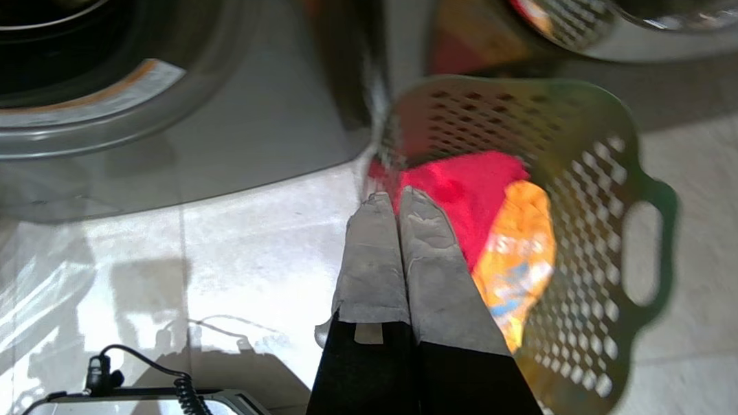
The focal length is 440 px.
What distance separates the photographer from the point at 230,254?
31.62 inches

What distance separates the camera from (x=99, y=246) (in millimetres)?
824

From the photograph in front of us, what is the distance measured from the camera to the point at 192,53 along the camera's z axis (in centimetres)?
46.7

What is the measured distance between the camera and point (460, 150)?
0.68 m

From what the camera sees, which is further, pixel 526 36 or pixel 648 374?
pixel 648 374

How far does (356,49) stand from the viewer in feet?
1.61

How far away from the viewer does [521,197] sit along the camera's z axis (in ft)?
2.23

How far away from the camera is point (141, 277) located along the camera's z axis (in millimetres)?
804

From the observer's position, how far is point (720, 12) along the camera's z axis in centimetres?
45.1

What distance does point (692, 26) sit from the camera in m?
0.46

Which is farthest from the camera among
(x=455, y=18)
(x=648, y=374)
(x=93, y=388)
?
(x=648, y=374)

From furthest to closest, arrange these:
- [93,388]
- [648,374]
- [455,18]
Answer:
1. [648,374]
2. [93,388]
3. [455,18]

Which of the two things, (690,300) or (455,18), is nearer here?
(455,18)

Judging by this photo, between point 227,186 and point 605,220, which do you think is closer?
point 605,220

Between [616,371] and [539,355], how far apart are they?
144 millimetres

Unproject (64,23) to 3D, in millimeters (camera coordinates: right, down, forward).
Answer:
(-356, -215, 520)

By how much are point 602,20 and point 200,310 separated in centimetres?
72.1

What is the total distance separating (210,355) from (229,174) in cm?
31.7

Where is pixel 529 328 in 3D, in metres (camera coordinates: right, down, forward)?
(0.233, 0.176, 0.652)

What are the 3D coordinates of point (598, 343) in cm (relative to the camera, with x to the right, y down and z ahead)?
(26.6, 15.9, 51.9)

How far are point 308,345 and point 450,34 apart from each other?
0.54m

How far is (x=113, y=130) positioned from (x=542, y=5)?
0.49 metres

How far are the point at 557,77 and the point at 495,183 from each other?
8.07 inches
